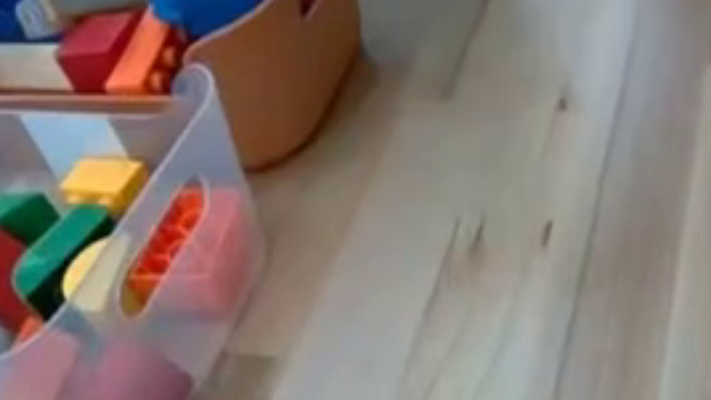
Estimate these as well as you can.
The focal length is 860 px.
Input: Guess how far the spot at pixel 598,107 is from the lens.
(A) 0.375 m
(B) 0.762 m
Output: A
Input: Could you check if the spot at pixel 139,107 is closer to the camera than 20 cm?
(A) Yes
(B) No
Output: B
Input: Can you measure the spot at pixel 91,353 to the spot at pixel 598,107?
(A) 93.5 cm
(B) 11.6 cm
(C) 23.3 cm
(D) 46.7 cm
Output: C
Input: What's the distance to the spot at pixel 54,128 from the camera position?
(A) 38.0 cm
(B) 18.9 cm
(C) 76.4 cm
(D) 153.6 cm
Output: A
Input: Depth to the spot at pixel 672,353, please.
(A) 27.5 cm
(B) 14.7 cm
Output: A
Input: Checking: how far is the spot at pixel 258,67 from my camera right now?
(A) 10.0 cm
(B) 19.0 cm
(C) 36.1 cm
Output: C
